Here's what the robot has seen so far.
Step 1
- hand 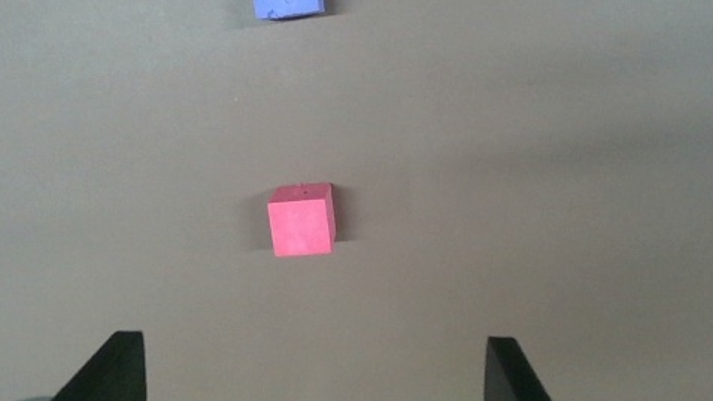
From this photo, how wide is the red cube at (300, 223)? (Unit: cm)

6.7 cm

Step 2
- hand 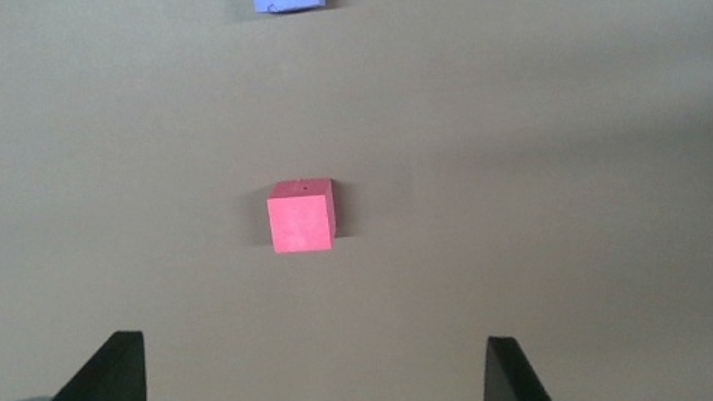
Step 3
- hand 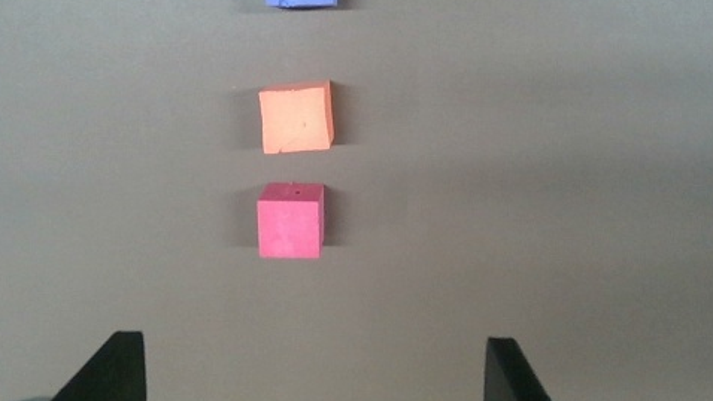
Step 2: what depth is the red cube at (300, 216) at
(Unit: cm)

58.6 cm

